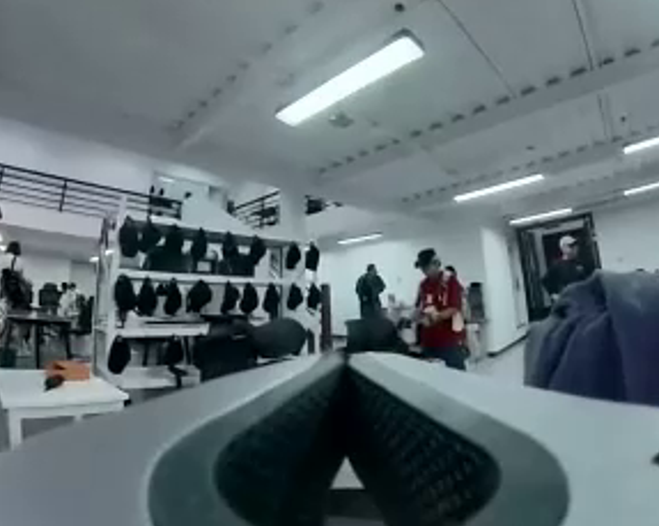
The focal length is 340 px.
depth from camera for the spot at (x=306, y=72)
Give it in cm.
238.7 centimetres
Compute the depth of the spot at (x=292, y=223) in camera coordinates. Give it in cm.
427.3 centimetres
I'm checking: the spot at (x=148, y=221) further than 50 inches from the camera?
yep
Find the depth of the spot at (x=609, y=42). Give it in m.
1.892 metres
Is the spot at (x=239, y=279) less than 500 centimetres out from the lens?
yep
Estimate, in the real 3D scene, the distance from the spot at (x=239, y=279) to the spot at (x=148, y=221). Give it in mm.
946 millimetres
